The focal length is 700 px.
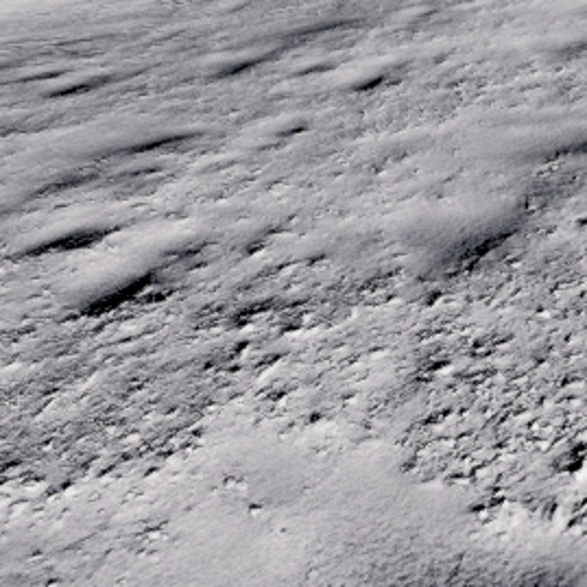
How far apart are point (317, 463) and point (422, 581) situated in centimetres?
73

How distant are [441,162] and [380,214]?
0.91 meters

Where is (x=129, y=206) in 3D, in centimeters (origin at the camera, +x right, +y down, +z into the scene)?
(-120, -67, 583)

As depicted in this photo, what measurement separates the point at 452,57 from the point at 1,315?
5.36 m

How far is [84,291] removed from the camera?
15.6 ft

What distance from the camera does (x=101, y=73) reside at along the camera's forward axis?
33.2 ft

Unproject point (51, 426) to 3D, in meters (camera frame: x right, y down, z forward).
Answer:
(-1.10, 0.64, 3.59)

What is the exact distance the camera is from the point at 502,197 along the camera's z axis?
4.55 meters

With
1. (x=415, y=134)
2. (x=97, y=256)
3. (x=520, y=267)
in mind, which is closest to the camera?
(x=520, y=267)

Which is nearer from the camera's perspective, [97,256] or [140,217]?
[97,256]

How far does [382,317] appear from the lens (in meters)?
3.68

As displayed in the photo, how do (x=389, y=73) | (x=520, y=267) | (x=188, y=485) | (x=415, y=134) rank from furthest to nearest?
(x=389, y=73) → (x=415, y=134) → (x=520, y=267) → (x=188, y=485)

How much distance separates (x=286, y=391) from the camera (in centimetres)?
335

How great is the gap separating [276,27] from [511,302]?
828cm

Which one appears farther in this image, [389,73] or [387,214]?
[389,73]

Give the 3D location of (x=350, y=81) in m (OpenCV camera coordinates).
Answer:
(0.67, -2.30, 7.74)

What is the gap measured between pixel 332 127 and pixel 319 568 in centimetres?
479

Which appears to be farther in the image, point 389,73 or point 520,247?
point 389,73

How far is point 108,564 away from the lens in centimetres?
277

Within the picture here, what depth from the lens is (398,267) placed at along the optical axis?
4086 mm

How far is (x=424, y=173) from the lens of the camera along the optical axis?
519cm

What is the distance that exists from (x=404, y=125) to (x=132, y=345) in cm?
336

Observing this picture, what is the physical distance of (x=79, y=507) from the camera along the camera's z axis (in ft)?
10.0
